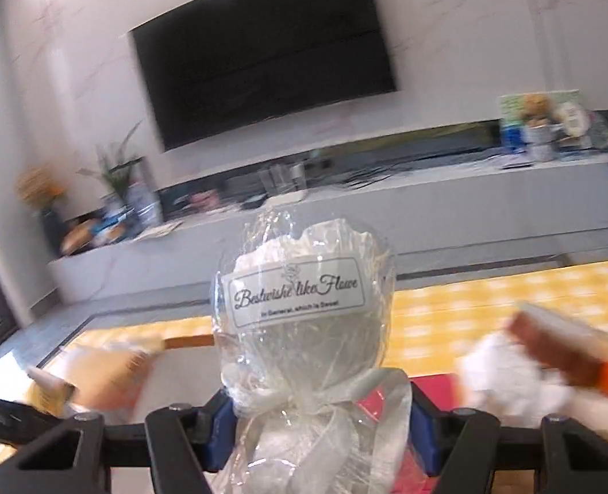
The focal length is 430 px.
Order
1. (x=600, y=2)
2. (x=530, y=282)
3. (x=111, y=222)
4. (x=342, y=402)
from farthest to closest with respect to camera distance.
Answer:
(x=111, y=222) → (x=600, y=2) → (x=530, y=282) → (x=342, y=402)

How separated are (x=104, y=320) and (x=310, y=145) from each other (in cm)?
134.7

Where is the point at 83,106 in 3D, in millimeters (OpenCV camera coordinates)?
(-1274, -833, 2159)

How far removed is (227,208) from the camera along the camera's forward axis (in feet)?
6.868

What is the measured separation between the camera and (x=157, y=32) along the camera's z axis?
71.48 inches

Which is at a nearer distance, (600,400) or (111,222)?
(600,400)

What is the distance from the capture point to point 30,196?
2179 millimetres

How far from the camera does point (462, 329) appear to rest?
1.691 ft

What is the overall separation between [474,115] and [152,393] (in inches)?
68.85

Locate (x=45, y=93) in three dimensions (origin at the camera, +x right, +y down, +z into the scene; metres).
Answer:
(-1.593, -0.978, 2.188)

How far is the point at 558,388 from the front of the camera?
0.304 meters

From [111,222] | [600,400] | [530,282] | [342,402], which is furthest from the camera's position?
[111,222]

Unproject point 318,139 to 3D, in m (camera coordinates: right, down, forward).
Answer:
(0.064, -0.499, 1.947)

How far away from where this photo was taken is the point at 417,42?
1669mm

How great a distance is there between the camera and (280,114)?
1.847 m

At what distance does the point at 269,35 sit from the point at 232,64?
213mm

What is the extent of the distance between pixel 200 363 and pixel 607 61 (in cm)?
202.6

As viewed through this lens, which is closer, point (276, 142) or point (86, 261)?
point (276, 142)

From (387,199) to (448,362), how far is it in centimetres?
131.6

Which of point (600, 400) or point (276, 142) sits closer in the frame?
point (600, 400)

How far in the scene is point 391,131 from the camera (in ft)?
6.086

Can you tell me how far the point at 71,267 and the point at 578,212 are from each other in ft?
8.726

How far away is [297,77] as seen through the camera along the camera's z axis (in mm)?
1766
